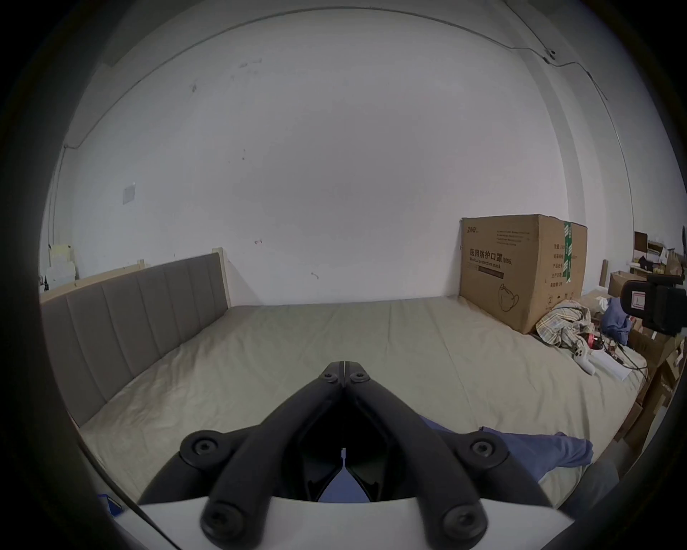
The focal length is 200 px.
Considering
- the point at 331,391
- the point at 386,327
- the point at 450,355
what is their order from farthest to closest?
1. the point at 386,327
2. the point at 450,355
3. the point at 331,391

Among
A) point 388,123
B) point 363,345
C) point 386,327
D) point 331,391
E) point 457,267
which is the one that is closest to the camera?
point 331,391

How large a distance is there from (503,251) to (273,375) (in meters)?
1.071

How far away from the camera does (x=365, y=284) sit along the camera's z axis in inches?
46.90

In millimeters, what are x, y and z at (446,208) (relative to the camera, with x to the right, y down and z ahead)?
(626, -410, 1098)

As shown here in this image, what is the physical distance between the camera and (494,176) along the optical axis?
1035 mm

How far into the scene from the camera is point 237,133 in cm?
98.4

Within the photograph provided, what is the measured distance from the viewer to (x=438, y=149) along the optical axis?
39.90 inches

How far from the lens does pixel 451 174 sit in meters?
1.047

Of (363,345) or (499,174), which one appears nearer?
(363,345)

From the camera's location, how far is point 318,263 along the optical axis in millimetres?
1165

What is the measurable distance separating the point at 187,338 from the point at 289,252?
2.369 feet

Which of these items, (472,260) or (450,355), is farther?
(472,260)

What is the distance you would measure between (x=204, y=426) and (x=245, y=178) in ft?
4.051

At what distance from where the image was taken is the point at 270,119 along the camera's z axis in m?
0.973

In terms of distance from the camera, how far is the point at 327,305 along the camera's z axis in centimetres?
114.0

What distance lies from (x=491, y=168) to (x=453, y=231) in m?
0.584

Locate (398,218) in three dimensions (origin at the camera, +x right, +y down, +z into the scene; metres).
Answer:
(0.310, -0.330, 1.114)

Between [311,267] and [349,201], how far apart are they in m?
0.435

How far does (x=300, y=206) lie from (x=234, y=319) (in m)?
0.727

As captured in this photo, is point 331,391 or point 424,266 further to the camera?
point 424,266

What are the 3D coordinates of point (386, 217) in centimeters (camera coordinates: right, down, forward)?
(24.2, -33.2, 111.4)

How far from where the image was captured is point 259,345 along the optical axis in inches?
27.96
